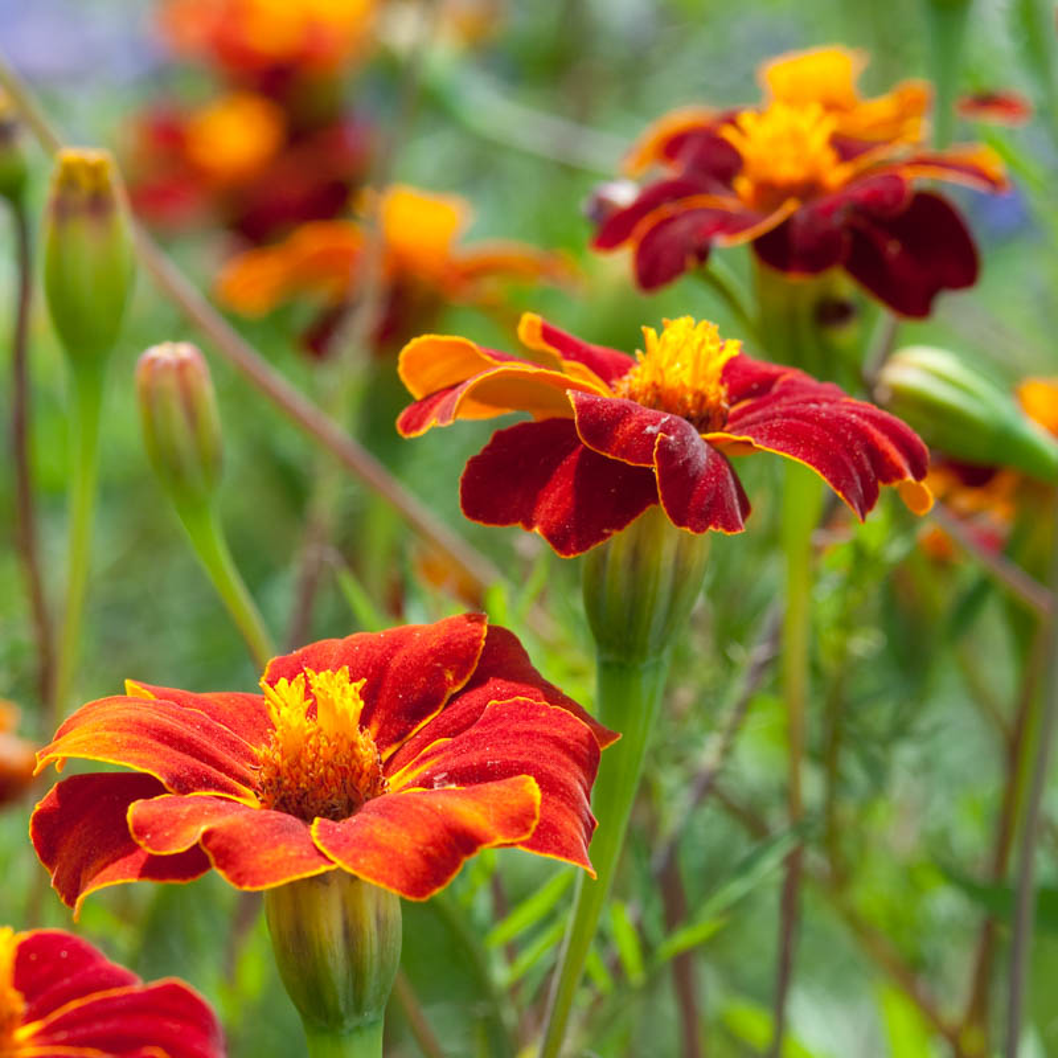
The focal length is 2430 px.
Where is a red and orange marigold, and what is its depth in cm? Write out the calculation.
Location: (328, 769)
Edges: (35, 812), (610, 733)
Size in pixels = sqrt((610 - 35)^2 + (812 - 733)^2) = 580 px
Real size: about 4.4 cm
Distance from the camera = focal length * real size / size in pixels = 2430 * 4.4 / 580 = 18.4 cm
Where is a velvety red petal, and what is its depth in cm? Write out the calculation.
Location: (429, 833)
Edges: (331, 857), (537, 807)
Size in pixels = sqrt((537 - 331)^2 + (857 - 807)^2) = 212 px
Real size: about 1.5 cm
Distance from the camera = focal length * real size / size in pixels = 2430 * 1.5 / 212 = 17.2 cm
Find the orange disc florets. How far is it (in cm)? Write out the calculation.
Location: (319, 747)
Edges: (311, 669), (324, 817)
Size in pixels = sqrt((324 - 311)^2 + (817 - 669)^2) = 149 px
Real size: about 1.1 cm
Distance from the camera = focal length * real size / size in pixels = 2430 * 1.1 / 149 = 17.9 cm
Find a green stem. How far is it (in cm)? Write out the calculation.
Location: (80, 527)
Edges: (53, 725), (93, 368)
Size in pixels = sqrt((93 - 53)^2 + (725 - 368)^2) = 359 px
Real size: about 3.6 cm
Distance from the camera = focal length * real size / size in pixels = 2430 * 3.6 / 359 = 24.4 cm
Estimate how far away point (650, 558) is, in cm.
19.8
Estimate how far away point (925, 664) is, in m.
0.283
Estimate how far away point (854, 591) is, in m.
0.247
